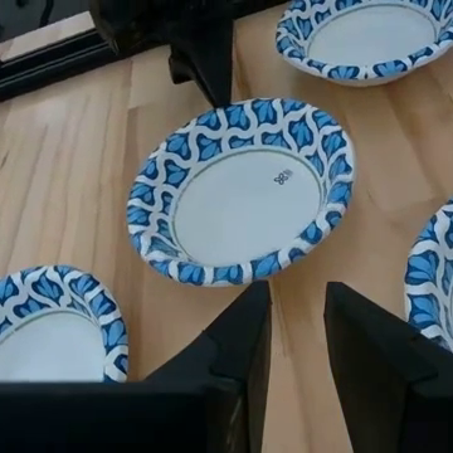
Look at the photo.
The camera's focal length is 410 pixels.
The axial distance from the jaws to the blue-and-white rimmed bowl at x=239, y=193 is 25 cm.
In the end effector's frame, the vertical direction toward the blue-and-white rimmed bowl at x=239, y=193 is down.
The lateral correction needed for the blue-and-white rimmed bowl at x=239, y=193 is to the left.
